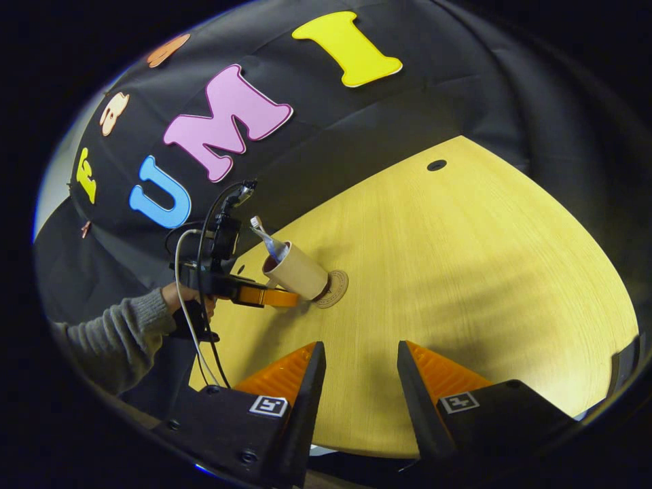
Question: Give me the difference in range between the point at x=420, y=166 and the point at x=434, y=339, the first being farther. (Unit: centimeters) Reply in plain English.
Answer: The additional distance from the camera to the point at x=420, y=166, beyond the point at x=434, y=339, is 28.0 cm.

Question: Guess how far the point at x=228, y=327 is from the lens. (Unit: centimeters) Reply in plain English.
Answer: From the viewpoint of this photo, the point at x=228, y=327 is 61.3 cm away.

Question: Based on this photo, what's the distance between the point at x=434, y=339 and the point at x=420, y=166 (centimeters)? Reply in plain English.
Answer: The straight-line distance between the point at x=434, y=339 and the point at x=420, y=166 is 46.2 cm.

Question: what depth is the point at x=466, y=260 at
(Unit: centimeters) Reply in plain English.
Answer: Seen from the camera, the point at x=466, y=260 lies at a depth of 23.4 cm.

